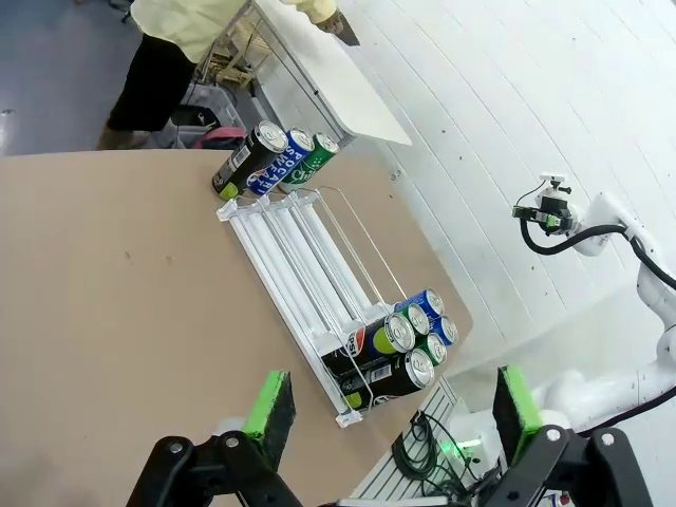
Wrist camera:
### which is nearer, point (539, 341) or point (354, 449)
point (354, 449)

### what's the real distance point (17, 180) to point (539, 341)
215 centimeters

### Which object has the greater depth, point (524, 55) or point (104, 340)?
point (524, 55)

### Seen from the camera, which is farther off, point (17, 180) or point (66, 76)?
point (66, 76)

### Guess how far point (81, 89) is from the lens.
151 centimeters

